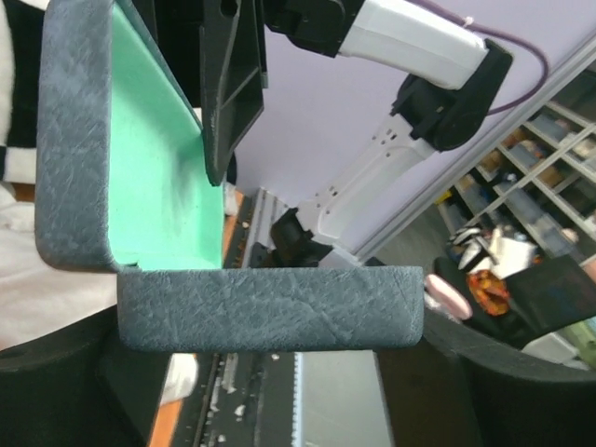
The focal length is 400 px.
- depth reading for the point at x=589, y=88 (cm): 492.2
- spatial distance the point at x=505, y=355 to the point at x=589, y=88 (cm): 613.6
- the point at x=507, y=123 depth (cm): 81.2
